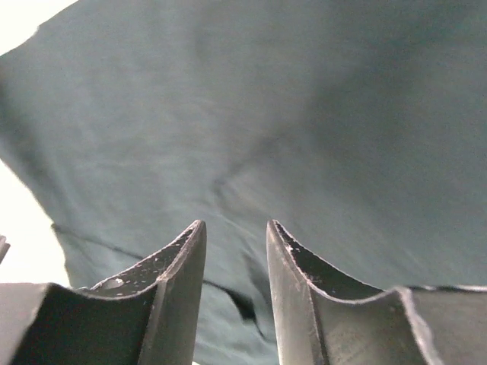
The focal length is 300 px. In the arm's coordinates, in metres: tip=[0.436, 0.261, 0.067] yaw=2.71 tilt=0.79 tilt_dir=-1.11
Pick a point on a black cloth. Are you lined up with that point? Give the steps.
Black cloth: at (325, 117)
Spot straight below the gripper: (281, 196)
Offset right in the picture ≈ 0.023 m
Offset up in the picture ≈ 0.050 m
Picture right, in the arm's axes = (cos(yaw), sin(yaw)) = (cos(2.71), sin(2.71)) = (-0.908, 0.418)
Picture up, in the arm's axes = (-sin(yaw), cos(yaw)) = (-0.418, -0.908)
Move = offset right × picture right + offset up × picture up = 0.023 × (-0.908, 0.418) + 0.050 × (-0.418, -0.908) = (-0.042, -0.036) m
New position = tip + move = (0.436, 0.261) + (-0.042, -0.036) = (0.394, 0.225) m
Distance to move = √((-0.042)² + (-0.036)²) = 0.055 m
Lined up (within 0.02 m)? 0.055 ≥ 0.02, so no
